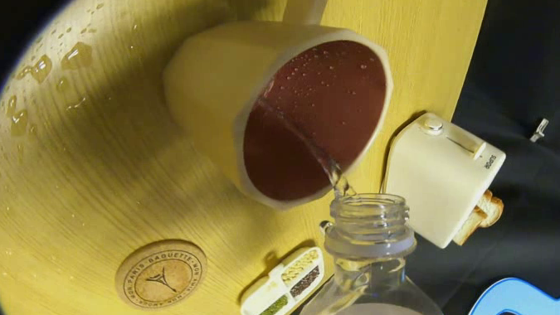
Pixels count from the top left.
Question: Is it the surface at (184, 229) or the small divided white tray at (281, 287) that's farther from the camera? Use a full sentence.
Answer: Between the surface at (184, 229) and the small divided white tray at (281, 287), the one lying at greater depth is the small divided white tray at (281, 287).

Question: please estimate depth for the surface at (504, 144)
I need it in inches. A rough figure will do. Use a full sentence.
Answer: The distance from the camera to the surface at (504, 144) is 30 inches.

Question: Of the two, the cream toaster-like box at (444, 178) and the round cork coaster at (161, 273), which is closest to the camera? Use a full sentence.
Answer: In the comparison between the cream toaster-like box at (444, 178) and the round cork coaster at (161, 273), the closer to the camera is the round cork coaster.

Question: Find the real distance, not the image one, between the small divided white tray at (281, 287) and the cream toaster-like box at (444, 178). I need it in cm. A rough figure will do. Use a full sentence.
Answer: The real-world distance between the small divided white tray at (281, 287) and the cream toaster-like box at (444, 178) is approximately 30 centimetres.

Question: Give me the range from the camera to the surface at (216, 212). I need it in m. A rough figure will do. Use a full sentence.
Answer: In camera coordinates, the surface at (216, 212) has a depth of 0.24 metres.

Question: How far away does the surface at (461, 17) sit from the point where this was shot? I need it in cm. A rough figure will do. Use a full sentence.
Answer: In camera coordinates, the surface at (461, 17) has a depth of 34 centimetres.

